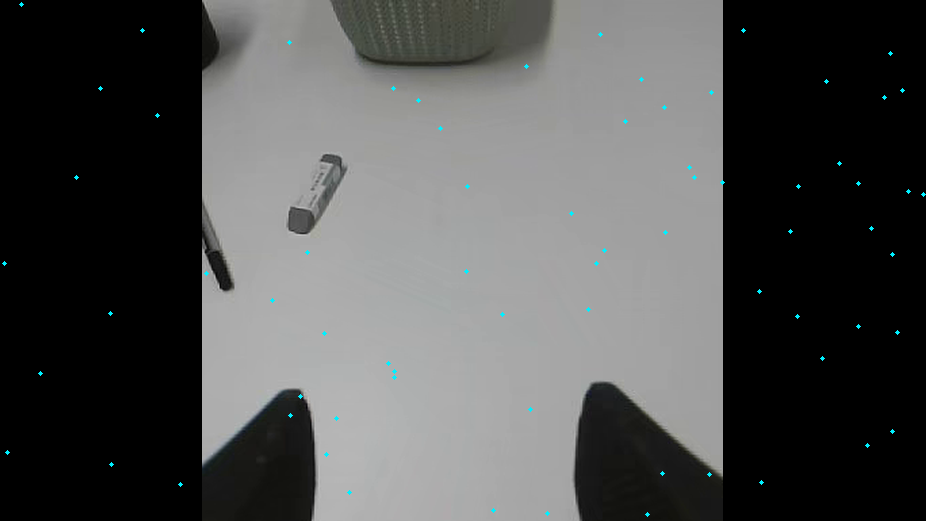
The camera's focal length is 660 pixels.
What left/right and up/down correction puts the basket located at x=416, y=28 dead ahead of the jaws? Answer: Left 0.014 metres, then up 0.052 metres
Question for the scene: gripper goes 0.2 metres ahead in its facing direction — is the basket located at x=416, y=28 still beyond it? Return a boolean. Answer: True
